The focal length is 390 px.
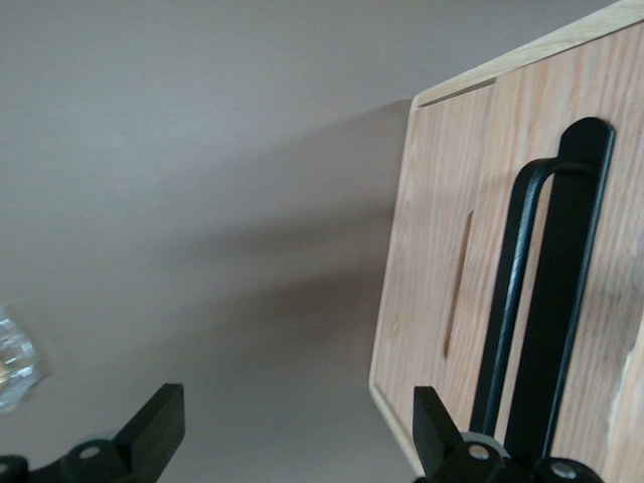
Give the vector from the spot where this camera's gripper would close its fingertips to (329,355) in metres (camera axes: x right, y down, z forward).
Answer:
(0.018, 0.079, 0.308)

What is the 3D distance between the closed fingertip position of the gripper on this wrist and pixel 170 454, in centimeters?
5.4

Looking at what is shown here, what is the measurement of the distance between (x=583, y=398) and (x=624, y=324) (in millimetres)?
42

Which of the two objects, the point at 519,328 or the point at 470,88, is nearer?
the point at 519,328

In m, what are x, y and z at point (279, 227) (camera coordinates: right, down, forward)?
(-0.050, -0.021, 0.426)

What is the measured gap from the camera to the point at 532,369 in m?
0.204

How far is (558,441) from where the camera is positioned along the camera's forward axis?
0.637ft

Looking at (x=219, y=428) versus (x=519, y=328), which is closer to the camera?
(x=519, y=328)

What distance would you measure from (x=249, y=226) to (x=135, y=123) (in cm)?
14.8

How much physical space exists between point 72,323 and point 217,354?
0.149m

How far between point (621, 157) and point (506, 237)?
0.060 m

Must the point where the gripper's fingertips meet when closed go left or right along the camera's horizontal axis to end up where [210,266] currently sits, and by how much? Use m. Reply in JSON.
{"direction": "left", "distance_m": 0.110}

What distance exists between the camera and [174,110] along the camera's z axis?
1.245 ft

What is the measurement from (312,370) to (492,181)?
12.15 inches

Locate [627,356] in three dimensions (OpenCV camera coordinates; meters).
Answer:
(0.130, 0.047, 0.167)

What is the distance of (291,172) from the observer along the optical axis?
1.371 ft

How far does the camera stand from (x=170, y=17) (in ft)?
1.193

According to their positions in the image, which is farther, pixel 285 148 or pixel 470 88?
pixel 285 148

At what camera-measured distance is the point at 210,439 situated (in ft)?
1.491

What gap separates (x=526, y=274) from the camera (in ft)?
0.711

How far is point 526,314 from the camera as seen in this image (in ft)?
0.705

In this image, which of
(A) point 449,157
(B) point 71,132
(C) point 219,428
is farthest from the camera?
(C) point 219,428

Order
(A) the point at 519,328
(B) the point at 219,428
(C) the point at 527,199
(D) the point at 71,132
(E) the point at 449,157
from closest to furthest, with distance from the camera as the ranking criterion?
(C) the point at 527,199 → (A) the point at 519,328 → (E) the point at 449,157 → (D) the point at 71,132 → (B) the point at 219,428

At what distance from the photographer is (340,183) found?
17.05 inches

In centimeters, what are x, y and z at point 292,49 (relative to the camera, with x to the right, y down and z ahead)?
(-3.3, -20.0, 39.4)

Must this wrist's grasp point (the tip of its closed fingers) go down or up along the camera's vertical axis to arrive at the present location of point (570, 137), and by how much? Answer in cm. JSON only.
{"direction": "up", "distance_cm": 10.9}

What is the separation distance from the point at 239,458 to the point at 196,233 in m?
0.277
